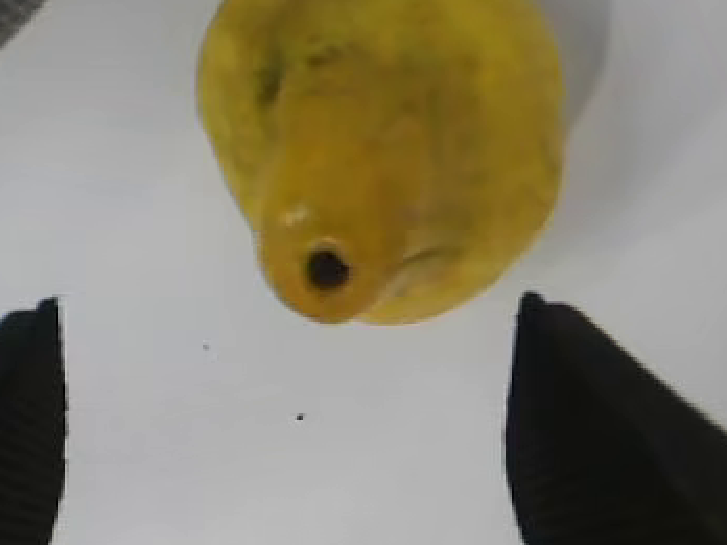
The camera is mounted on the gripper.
The arm brings its fingertips to the pear near x=385, y=120 by translating the gripper 1.7 cm to the right, 1.3 cm up and 4.6 cm forward.
